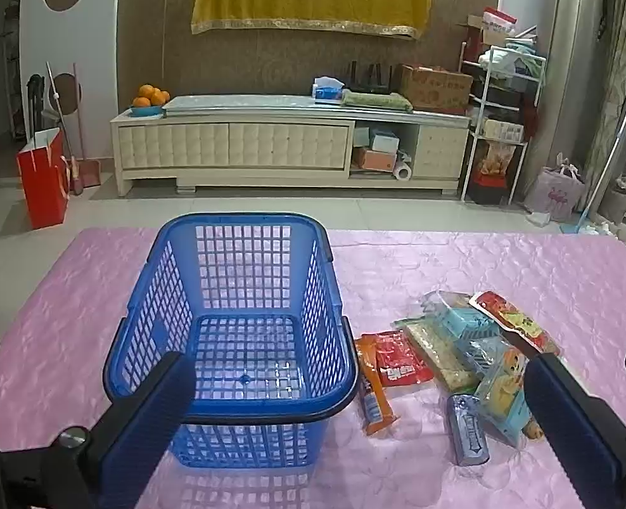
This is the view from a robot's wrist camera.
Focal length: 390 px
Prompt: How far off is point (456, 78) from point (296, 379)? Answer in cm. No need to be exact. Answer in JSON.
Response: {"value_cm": 171}

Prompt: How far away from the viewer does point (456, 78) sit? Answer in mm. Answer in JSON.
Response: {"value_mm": 1620}

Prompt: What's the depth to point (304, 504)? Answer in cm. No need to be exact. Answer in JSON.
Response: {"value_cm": 28}

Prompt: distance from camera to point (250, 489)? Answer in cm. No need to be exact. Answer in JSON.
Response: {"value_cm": 28}

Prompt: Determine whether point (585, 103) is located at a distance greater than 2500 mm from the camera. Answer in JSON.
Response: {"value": false}

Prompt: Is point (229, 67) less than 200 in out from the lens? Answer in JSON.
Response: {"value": true}

